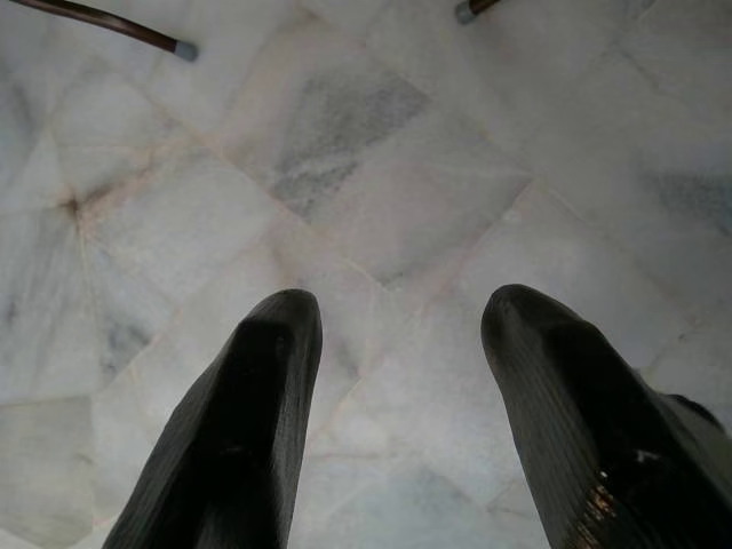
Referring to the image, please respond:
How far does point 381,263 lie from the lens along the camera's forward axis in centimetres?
67.7

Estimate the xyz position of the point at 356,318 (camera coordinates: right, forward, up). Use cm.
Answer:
(-2.0, 68.5, -6.3)

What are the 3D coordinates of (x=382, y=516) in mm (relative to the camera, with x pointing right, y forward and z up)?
(19, 677, -351)

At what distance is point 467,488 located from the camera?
65.5 centimetres

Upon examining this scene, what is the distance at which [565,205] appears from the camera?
2.047ft

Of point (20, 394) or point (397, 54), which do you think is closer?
point (397, 54)

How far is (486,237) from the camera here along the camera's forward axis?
647mm

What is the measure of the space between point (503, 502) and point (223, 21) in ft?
2.776

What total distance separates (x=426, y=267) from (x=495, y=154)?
0.183m

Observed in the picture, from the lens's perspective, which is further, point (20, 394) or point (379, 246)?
point (20, 394)

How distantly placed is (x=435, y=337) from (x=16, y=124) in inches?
32.37

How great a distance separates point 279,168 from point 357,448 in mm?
435

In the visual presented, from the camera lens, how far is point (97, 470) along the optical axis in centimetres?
80.0

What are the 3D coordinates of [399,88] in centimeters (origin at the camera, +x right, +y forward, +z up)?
(4.4, 67.3, 27.2)

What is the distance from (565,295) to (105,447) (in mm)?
782

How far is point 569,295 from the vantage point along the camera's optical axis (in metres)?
0.624

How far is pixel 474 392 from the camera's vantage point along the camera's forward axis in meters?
0.652

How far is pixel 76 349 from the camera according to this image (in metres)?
0.795

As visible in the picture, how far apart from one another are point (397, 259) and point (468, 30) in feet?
1.112

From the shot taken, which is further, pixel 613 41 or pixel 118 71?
pixel 118 71

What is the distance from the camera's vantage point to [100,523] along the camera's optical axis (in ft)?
2.638
